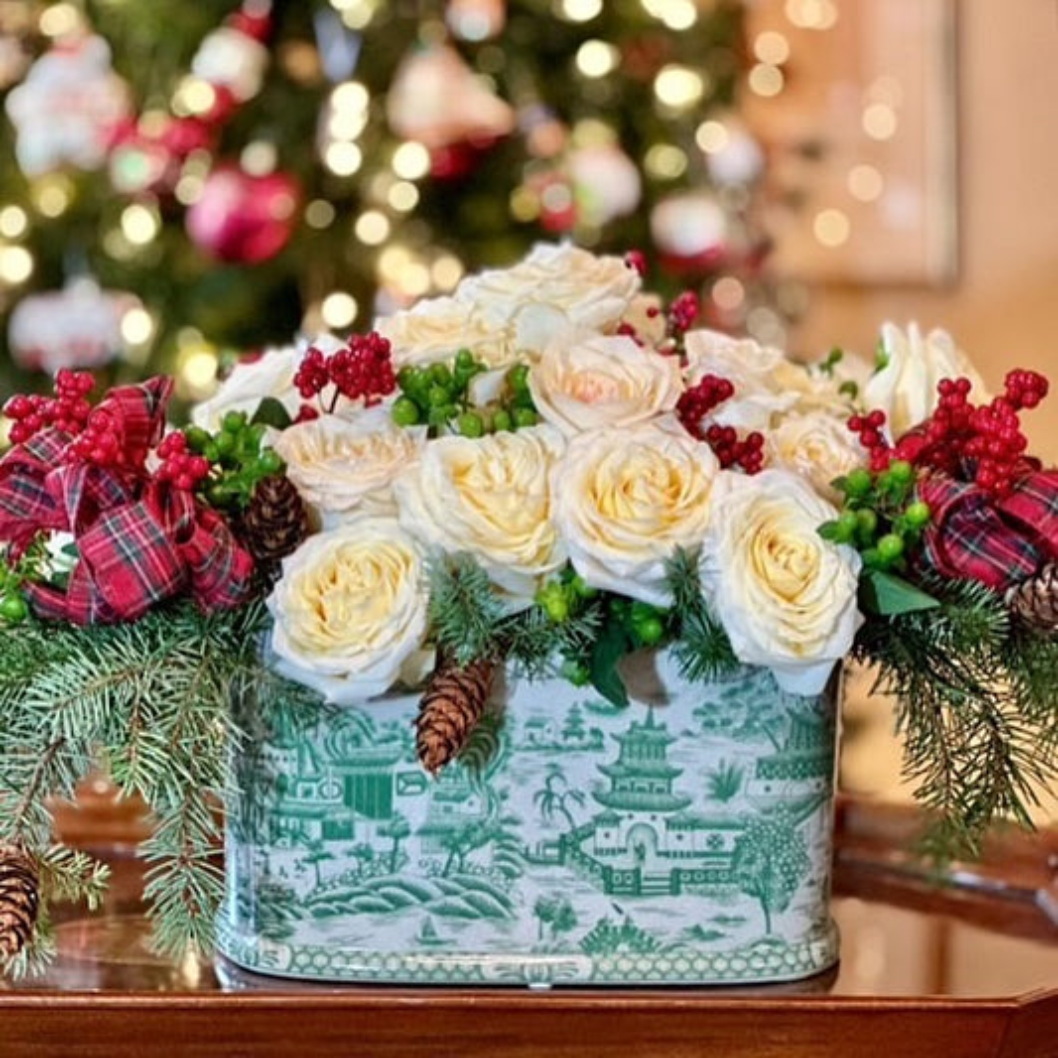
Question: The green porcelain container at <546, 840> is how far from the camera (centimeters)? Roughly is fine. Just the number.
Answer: 146

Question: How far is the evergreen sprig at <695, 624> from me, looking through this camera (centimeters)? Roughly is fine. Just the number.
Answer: 142

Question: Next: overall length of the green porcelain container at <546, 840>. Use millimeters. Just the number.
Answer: 300

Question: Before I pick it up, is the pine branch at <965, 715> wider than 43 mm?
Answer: yes

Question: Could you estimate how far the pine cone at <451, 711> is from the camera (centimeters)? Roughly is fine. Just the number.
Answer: 139

